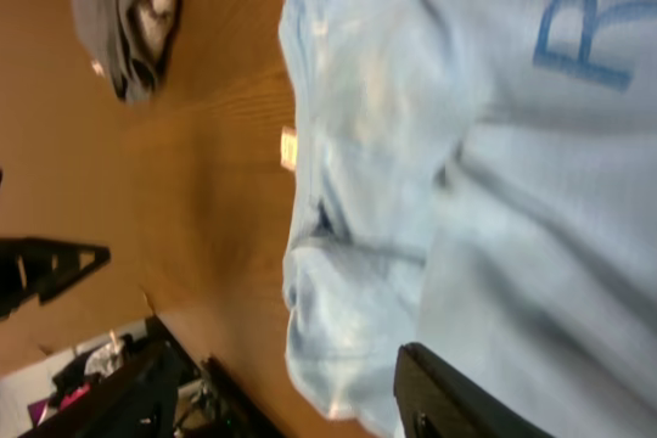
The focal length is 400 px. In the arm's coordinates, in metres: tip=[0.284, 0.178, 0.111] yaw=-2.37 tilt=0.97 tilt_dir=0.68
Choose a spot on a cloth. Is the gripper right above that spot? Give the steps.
Cloth: at (482, 245)
Where the gripper would land: (498, 263)
Gap right in the image ≈ -0.009 m
Gap up in the image ≈ 0.004 m
Image right, in the arm's axes = (cos(yaw), sin(yaw)) = (cos(-2.37), sin(-2.37)) = (-0.717, -0.697)
Image up, in the arm's axes = (-sin(yaw), cos(yaw)) = (0.697, -0.717)
Move = gap right × image right + gap up × image up = -0.009 × (-0.717, -0.697) + 0.004 × (0.697, -0.717) = (0.009, 0.003) m
Target = tip + move = (0.284, 0.178) + (0.009, 0.003) = (0.293, 0.181) m
Distance to move = √(0.009² + 0.003²) = 0.009 m
Lined up (within 0.02 m)? 0.009 < 0.02, so yes
